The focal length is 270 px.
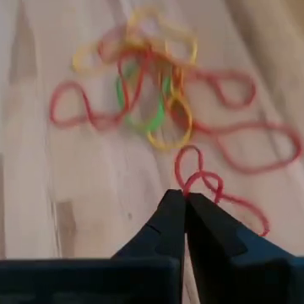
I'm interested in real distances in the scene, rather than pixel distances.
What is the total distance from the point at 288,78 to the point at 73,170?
17.5 centimetres

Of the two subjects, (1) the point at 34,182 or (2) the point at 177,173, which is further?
(1) the point at 34,182

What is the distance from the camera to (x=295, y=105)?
7.41 inches

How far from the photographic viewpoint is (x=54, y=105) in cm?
24.0

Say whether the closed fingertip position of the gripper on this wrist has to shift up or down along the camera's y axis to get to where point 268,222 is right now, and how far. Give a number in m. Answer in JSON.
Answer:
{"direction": "down", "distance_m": 0.025}

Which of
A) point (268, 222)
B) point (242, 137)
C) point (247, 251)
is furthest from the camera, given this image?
point (242, 137)

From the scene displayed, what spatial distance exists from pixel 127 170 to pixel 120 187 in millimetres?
14

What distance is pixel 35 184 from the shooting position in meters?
0.216

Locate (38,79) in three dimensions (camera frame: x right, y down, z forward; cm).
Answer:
(-10.4, -6.6, 25.6)

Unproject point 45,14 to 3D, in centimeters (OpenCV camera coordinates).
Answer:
(-10.9, -14.2, 28.6)

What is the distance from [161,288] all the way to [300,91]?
19.7 centimetres

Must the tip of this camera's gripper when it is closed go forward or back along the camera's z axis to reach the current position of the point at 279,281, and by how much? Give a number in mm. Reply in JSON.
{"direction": "back", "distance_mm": 71}

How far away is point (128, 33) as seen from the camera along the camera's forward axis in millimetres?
248

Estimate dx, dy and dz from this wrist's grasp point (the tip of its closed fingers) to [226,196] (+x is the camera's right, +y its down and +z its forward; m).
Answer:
(0.034, 0.010, 0.069)

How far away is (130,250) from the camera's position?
0.061 meters

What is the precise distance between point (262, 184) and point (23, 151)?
188mm

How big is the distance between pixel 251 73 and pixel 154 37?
9.1 centimetres

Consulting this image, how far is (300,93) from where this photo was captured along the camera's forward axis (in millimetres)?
191

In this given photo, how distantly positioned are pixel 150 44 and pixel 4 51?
15.4 cm

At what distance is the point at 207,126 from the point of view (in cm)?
19.9

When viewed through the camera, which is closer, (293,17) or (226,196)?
(226,196)

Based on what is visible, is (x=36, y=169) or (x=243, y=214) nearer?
(x=243, y=214)

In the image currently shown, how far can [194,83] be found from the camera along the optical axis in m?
0.214

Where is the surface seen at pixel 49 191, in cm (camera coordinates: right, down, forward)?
(-7.8, 3.0, 21.1)

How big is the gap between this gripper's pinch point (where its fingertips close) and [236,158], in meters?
0.089

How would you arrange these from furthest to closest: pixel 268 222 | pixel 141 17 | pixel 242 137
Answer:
pixel 141 17 > pixel 242 137 > pixel 268 222

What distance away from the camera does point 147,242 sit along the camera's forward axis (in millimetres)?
65
